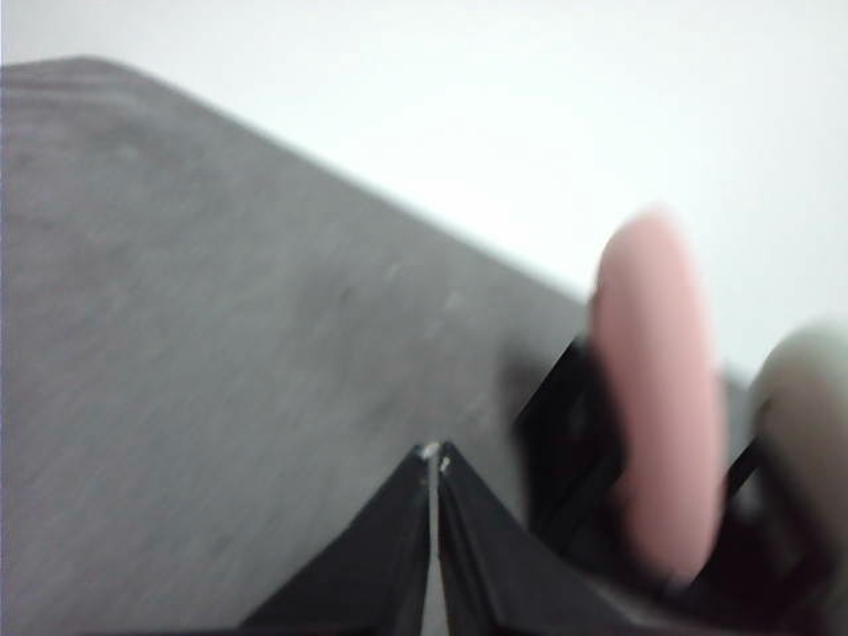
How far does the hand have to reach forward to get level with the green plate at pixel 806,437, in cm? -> Roughly 20.5 cm
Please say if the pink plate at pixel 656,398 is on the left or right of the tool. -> Right
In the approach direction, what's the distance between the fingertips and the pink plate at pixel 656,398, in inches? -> Roughly 6.0 in
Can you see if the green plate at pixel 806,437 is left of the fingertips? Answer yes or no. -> No
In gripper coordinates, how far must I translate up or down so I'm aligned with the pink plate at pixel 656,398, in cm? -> 6.6 cm down
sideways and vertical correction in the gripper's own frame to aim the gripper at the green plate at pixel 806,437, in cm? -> 21.8 cm to the right / 12.0 cm down
